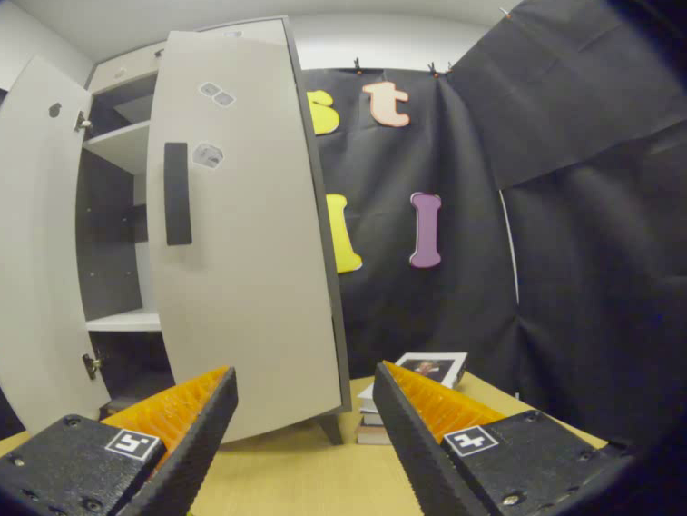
is the point at column 298, row 243 further away than 20cm from cam
(Y/N)
=> Y
What's the z-distance of the point at column 218, row 184 from the camera (cm)?
=> approx. 37.8cm
Say the depth of the point at column 217, row 127. Measure in cm.
=> approx. 37.7cm
How much is the distance from the point at column 218, row 184 to the point at column 217, row 127 (cm)?
=> approx. 11.1cm
Check if the point at column 352, row 281 is closer to camera than the point at column 256, row 318. (Y/N)
=> N
distance camera the point at column 316, row 43
Measure in cm.
=> approx. 108.1cm
How much distance separates the camera from the point at column 253, row 321 (cm)?
=> approx. 40.0cm
